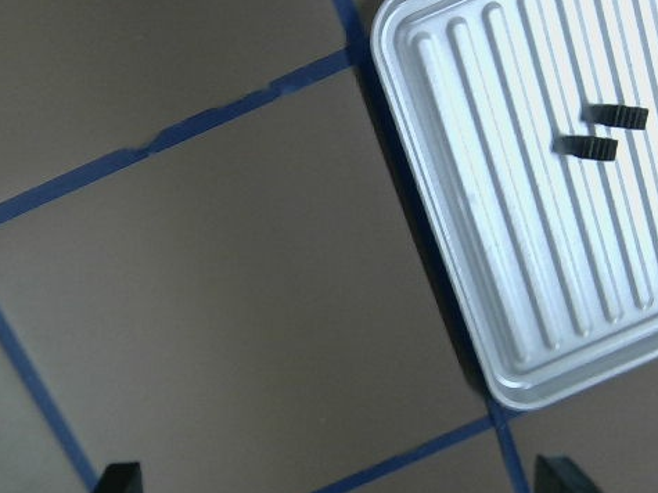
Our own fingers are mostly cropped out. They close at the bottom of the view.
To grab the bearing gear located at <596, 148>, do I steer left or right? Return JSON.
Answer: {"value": "right"}
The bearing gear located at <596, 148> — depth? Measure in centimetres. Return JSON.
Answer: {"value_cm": 36.0}
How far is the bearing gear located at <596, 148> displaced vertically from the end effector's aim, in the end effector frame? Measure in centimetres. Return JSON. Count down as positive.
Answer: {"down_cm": -8.7}
